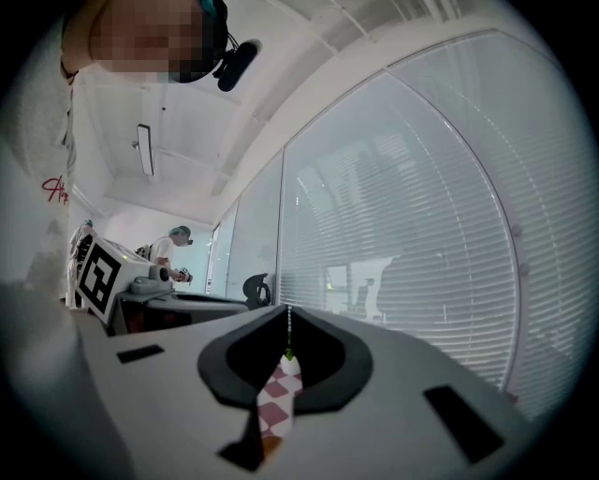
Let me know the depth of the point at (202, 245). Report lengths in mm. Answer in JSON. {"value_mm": 3192}
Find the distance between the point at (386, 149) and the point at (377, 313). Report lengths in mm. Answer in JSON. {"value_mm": 691}
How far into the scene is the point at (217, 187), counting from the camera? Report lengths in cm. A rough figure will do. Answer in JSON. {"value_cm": 323}
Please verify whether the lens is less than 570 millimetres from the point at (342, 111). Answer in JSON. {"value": false}
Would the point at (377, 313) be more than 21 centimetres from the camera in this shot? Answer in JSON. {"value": true}
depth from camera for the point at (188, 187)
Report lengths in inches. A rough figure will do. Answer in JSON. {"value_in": 117}
